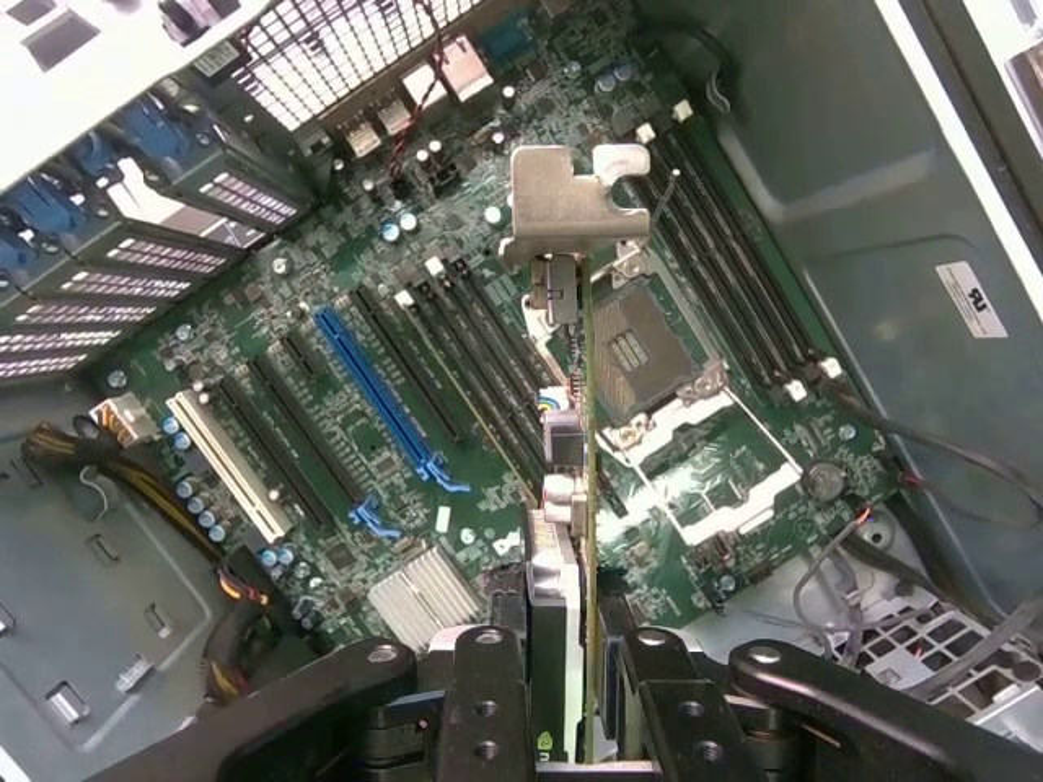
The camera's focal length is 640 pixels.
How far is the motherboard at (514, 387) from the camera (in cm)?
32.3
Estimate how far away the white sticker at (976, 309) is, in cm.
22.6
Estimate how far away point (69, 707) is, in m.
0.216
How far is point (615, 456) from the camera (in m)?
0.329
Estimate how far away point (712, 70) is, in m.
0.282
